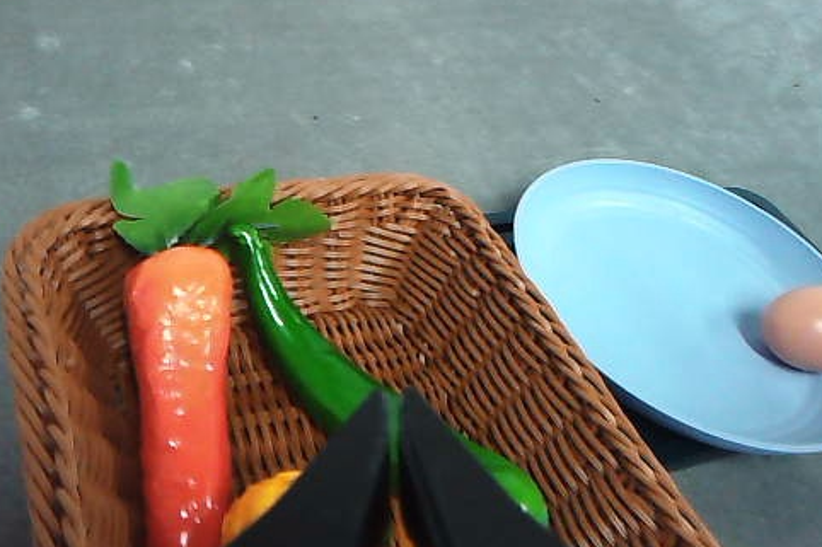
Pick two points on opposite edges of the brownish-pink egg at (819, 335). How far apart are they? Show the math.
Physical size: about 4.3 cm
Edges: (819, 287), (819, 370)
Size in pixels = 370 - 287 = 83 px
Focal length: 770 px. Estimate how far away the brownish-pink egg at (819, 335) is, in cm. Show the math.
Distance = focal length * physical size / size in pixels = 770 * 4.3 / 83 = 39.9 cm
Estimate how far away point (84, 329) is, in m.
0.290
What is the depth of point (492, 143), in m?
0.521
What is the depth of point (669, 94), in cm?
63.8
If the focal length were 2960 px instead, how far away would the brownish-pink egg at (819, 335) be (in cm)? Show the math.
Distance = focal length * physical size / size in pixels = 2960 * 4.3 / 83 = 153.3 cm
